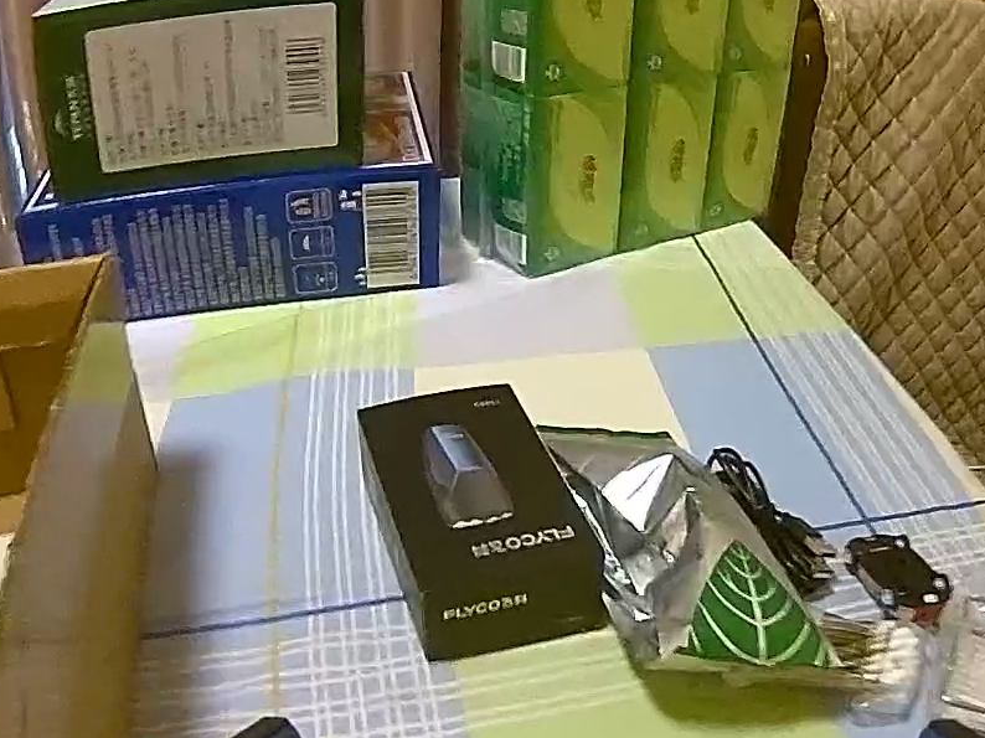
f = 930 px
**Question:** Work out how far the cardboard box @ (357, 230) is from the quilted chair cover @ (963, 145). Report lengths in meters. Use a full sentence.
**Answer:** The distance from the cardboard box @ (357, 230) to the quilted chair cover @ (963, 145) is 0.579 meters.

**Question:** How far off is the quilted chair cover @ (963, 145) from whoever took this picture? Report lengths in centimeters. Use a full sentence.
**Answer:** The quilted chair cover @ (963, 145) is at a depth of 79.7 centimeters.

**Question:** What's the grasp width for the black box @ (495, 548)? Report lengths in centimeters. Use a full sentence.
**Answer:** For the black box @ (495, 548), the width is 8.0 centimeters.

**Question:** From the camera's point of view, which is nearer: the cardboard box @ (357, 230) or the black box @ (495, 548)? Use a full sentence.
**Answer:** Comparing how far the cardboard box @ (357, 230) and the black box @ (495, 548) are from the camera, the nearer is the black box.

